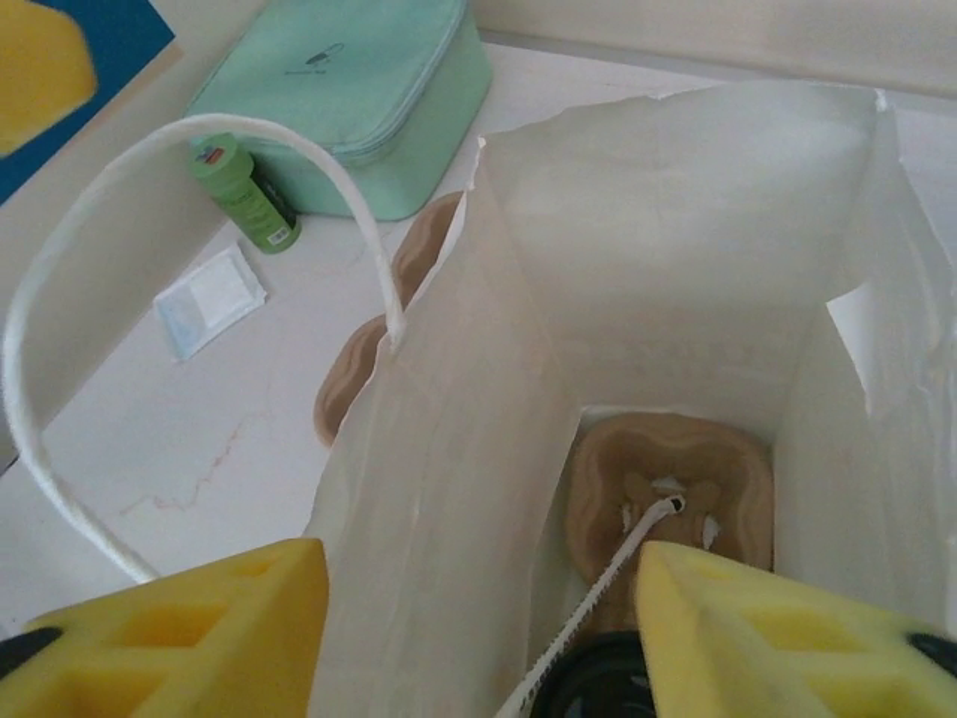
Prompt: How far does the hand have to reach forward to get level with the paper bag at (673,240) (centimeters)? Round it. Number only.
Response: 13

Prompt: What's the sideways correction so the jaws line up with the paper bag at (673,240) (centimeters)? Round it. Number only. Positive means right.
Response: +7

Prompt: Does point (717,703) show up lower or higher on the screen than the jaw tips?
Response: lower

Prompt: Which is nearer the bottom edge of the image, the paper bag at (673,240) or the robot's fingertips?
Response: the robot's fingertips

